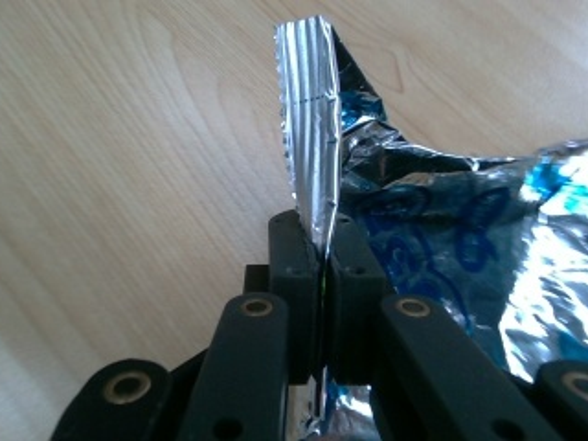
> distance camera the spot at (116, 111)
Answer in centimeters. Digits only.
15.3
> The spot at (587, 68) is less than 6.8 centimetres from camera, true?
no
> The spot at (210, 70) nearer to the lens than the spot at (48, 359)?
no
> How far back from the lens is the spot at (548, 32) in centimeters? Digits only.
17.3
> What is the distance between the camera and the spot at (260, 101) in centimeters? Digits only.
15.7
> Say the depth of the spot at (228, 226). Answer in centimeters. Digits only.
14.3
